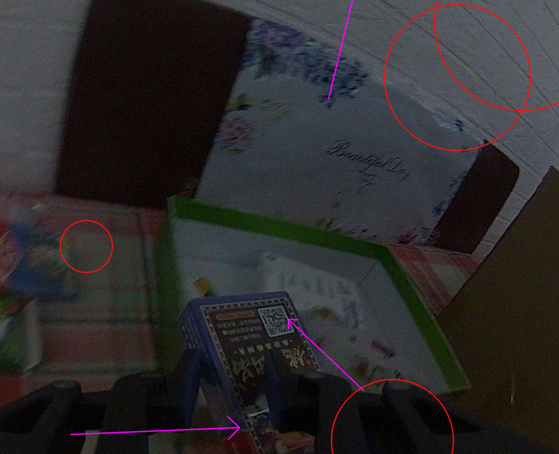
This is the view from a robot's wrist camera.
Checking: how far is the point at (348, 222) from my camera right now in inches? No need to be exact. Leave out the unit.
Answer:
24
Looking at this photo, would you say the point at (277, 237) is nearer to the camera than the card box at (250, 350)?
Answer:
No.
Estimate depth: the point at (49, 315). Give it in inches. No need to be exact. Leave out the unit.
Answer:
10
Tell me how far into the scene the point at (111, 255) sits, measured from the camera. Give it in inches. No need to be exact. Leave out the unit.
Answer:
14
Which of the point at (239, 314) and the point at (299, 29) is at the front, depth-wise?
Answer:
point at (239, 314)
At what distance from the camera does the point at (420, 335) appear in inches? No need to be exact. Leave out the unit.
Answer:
16
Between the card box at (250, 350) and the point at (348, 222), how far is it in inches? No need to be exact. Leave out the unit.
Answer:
19
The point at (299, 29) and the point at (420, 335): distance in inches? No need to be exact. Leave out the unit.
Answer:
14
